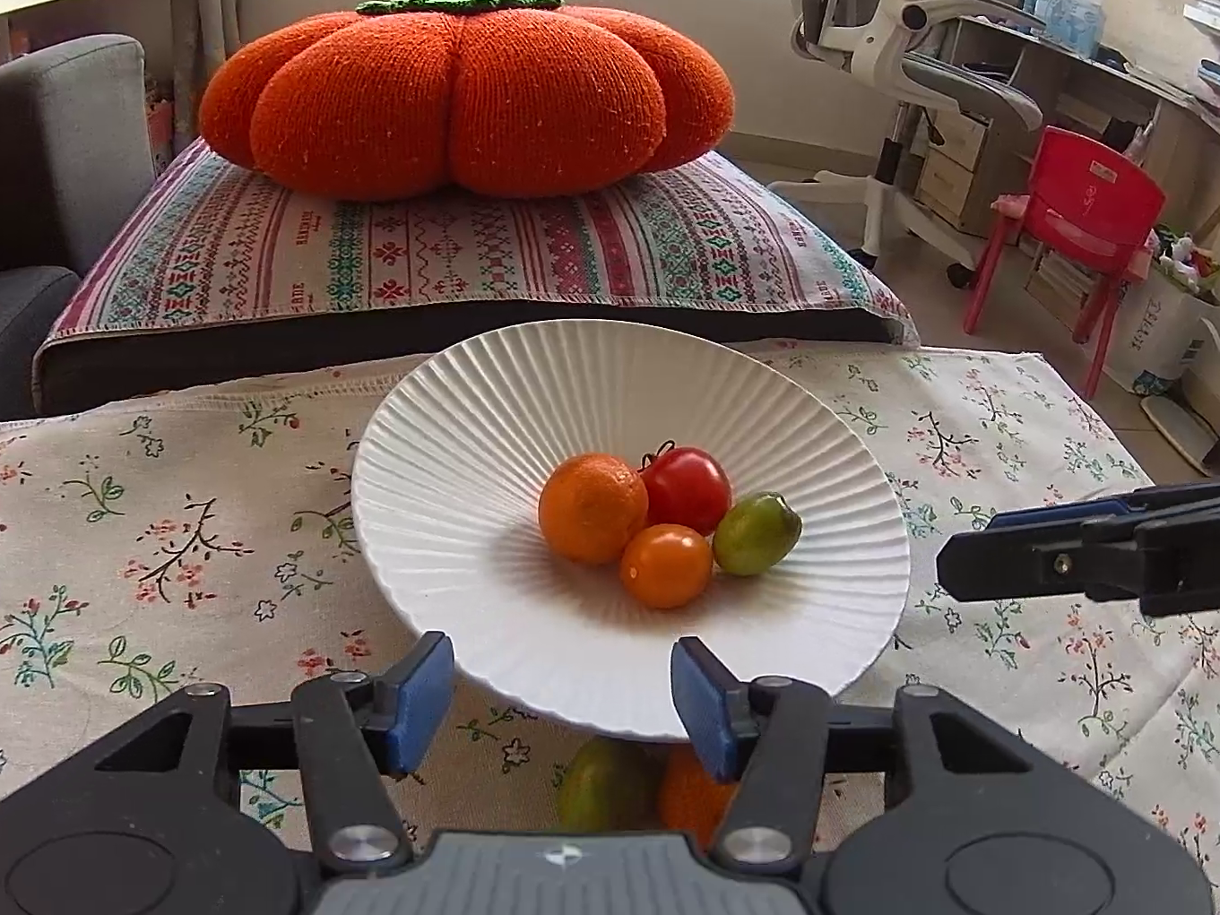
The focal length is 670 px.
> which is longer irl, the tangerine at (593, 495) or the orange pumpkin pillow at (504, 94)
the orange pumpkin pillow
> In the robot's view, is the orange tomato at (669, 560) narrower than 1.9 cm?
no
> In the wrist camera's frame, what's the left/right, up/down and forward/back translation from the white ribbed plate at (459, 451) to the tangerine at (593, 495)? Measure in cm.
right 5.2 cm / down 1.8 cm / back 2.7 cm
